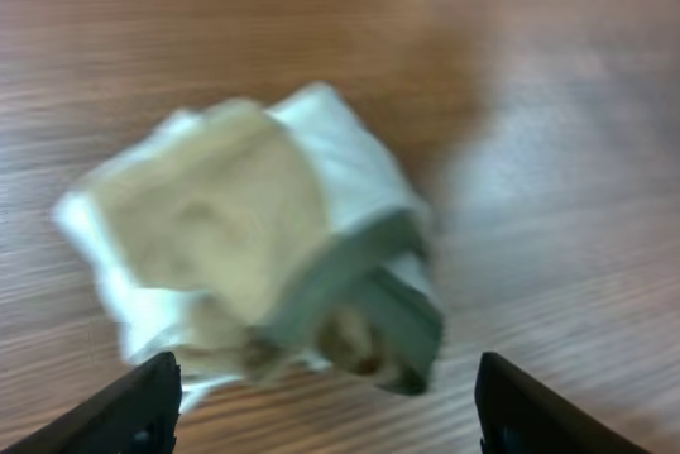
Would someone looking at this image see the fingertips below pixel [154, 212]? yes
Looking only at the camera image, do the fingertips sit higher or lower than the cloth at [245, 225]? lower
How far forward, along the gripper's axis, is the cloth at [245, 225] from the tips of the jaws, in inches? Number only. 1.5
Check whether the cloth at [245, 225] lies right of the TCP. no
